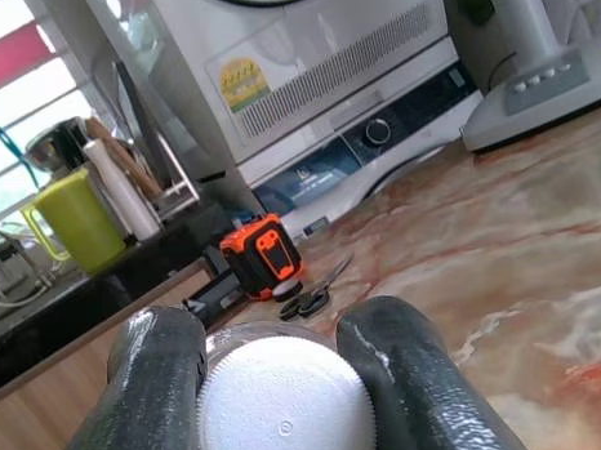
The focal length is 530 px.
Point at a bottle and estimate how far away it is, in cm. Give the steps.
Pixel: (132, 208)
Endpoints: (86, 146), (151, 235)
Span in the image = √((151 − 86)² + (235 − 146)²) = 110 px
True span ≈ 22.0 cm
Distance from the camera = focal length × true span / span in the image = 530 × 22.0 / 110 = 106.0 cm
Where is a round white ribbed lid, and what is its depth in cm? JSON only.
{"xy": [286, 411], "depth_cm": 8.1}
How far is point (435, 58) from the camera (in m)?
1.058
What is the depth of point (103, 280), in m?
1.075
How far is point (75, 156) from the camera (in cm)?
125.9
